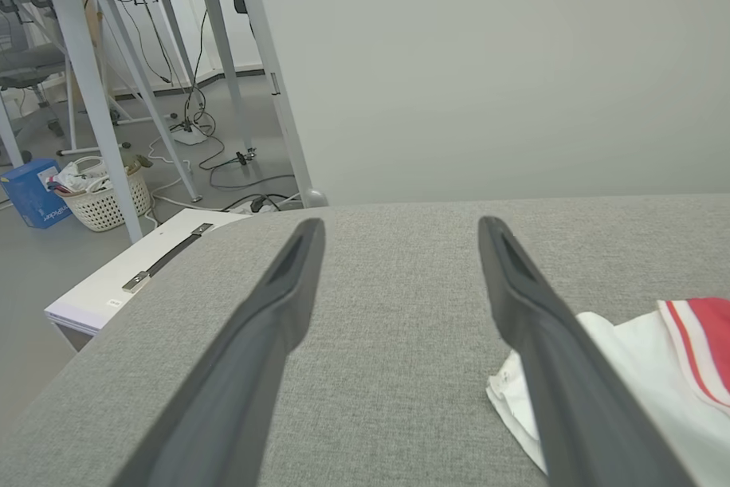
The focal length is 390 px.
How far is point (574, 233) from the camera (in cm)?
31.2
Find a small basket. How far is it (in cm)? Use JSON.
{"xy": [93, 206], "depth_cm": 115.6}
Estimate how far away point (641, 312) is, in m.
0.232
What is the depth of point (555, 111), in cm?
53.3
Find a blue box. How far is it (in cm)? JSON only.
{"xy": [40, 206], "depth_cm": 125.3}
